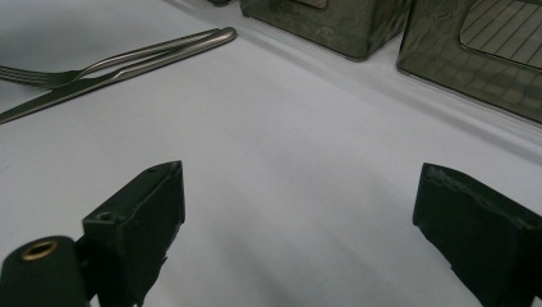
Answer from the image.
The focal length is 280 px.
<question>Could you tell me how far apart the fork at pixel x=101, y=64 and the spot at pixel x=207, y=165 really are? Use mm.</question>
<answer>164 mm</answer>
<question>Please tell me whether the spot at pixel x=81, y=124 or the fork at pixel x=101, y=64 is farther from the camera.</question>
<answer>the fork at pixel x=101, y=64</answer>
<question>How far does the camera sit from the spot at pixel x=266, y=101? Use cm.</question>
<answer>19.7 cm</answer>
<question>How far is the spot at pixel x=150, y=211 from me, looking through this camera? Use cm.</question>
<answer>6.9 cm</answer>
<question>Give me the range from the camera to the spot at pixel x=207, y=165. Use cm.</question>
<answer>16.6 cm</answer>
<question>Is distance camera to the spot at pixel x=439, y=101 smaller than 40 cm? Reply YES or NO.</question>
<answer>YES</answer>
